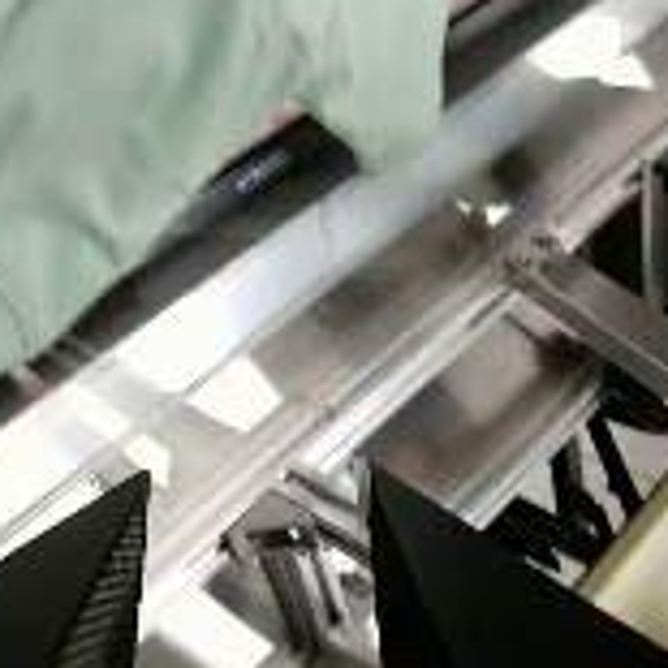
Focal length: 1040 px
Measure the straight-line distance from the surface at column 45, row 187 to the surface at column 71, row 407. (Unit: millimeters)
87
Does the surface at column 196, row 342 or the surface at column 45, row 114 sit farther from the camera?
surface at column 196, row 342
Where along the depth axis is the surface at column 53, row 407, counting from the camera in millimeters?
365
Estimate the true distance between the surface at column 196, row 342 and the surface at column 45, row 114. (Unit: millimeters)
120
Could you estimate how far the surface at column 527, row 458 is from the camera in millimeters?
612
